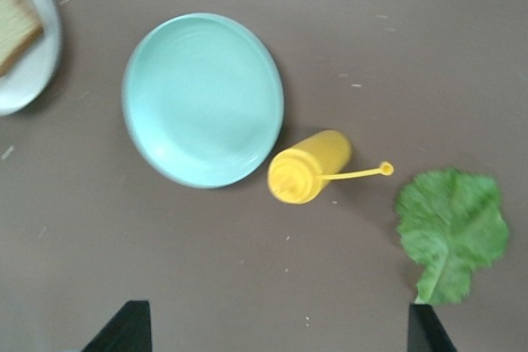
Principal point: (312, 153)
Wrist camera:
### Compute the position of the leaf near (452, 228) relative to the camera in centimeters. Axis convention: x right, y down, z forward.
[15.1, 8.1, 47.6]

